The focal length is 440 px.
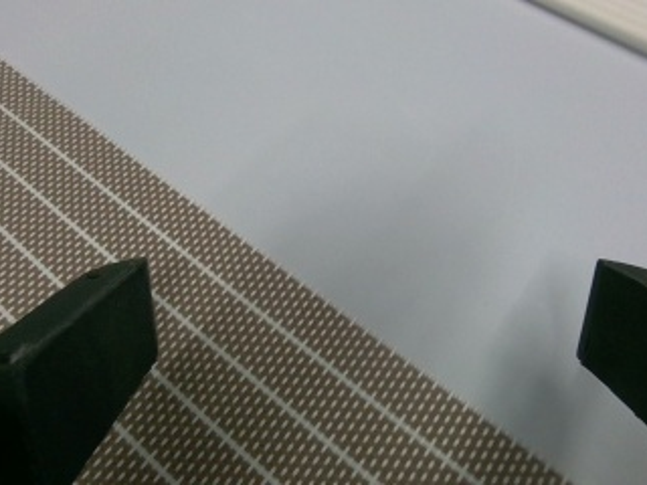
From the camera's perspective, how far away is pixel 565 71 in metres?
0.149

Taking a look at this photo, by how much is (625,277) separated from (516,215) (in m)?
0.049

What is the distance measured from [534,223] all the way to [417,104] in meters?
0.053

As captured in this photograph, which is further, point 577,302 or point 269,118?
point 269,118

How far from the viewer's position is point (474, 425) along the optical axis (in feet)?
0.312

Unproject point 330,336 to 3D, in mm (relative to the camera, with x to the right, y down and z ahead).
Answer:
(2, 22, 105)

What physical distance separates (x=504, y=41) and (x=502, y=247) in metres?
0.084

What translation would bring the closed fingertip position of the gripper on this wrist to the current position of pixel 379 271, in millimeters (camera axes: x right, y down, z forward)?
(4, 0, 0)

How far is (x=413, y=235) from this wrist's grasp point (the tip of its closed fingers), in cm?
1.7

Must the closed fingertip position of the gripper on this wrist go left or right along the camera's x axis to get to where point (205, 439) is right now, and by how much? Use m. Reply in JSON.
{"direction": "left", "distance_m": 0.036}

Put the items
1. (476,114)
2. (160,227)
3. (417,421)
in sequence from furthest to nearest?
(476,114), (160,227), (417,421)

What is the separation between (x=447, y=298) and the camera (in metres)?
0.110

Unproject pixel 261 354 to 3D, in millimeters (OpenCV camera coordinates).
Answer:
(-14, 26, 102)

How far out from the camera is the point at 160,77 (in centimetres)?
14.6

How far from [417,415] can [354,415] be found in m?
0.014

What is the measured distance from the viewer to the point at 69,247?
4.52 inches

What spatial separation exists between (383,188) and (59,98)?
108 mm

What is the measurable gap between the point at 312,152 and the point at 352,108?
0.073 ft

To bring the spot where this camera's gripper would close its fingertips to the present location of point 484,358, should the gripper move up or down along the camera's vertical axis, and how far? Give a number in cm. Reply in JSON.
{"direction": "down", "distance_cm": 2.0}

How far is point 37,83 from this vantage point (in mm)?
144

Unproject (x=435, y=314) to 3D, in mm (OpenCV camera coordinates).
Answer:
(28, 18, 108)

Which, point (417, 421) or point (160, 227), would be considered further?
point (160, 227)

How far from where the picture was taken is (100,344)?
0.069 metres

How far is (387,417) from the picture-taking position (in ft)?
0.315

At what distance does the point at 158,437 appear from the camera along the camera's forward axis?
0.307ft

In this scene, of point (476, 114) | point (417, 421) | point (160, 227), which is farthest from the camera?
point (476, 114)

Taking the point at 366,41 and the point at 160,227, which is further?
the point at 366,41
